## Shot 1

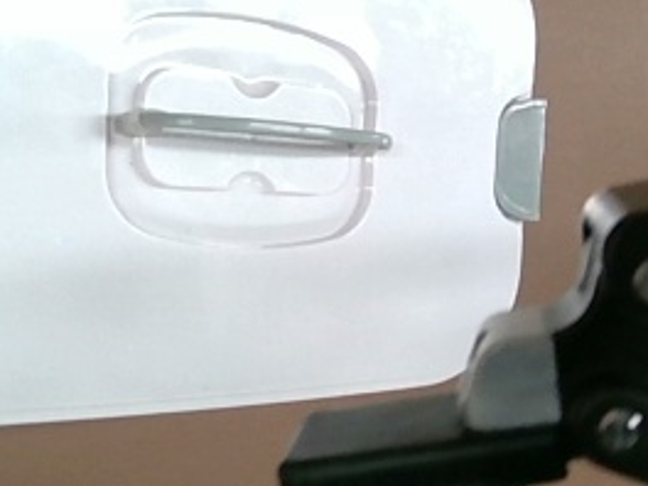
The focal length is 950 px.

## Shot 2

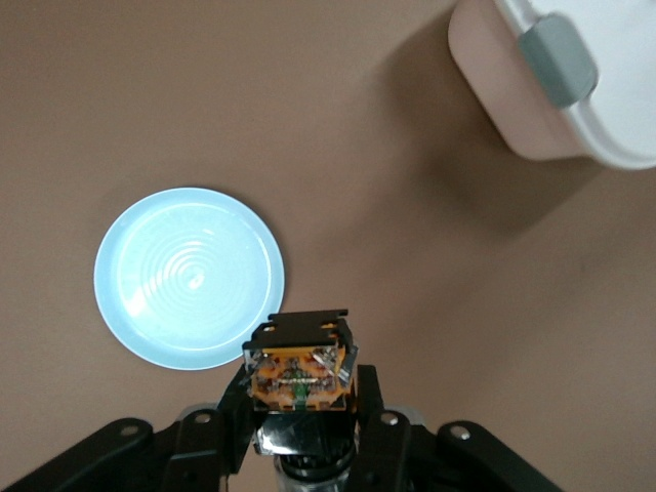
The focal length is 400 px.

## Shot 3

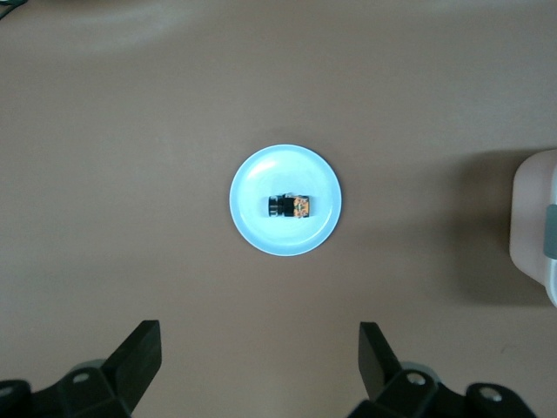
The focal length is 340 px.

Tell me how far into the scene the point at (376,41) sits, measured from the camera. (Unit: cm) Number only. 52.7
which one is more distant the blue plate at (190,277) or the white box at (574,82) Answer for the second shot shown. blue plate
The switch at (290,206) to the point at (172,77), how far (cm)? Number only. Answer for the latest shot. 29.6
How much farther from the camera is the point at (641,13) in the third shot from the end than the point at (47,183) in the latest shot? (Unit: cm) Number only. 13.2
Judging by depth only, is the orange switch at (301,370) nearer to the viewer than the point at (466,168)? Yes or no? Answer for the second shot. Yes
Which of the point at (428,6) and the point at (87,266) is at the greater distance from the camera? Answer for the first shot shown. point at (428,6)
